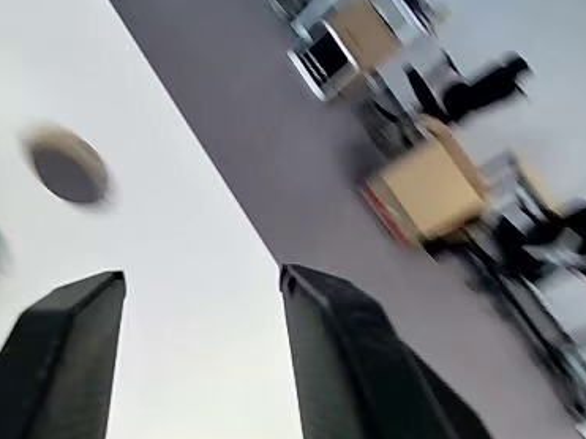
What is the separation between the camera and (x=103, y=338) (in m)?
0.080

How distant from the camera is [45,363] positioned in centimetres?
6.0

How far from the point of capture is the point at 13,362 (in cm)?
5.9

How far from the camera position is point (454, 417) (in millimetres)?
63

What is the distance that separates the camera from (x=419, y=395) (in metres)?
0.064

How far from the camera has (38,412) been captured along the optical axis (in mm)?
54

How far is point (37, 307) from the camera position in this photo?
7.0 cm

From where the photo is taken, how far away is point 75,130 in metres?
0.254

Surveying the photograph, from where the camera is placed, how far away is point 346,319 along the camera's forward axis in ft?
0.240
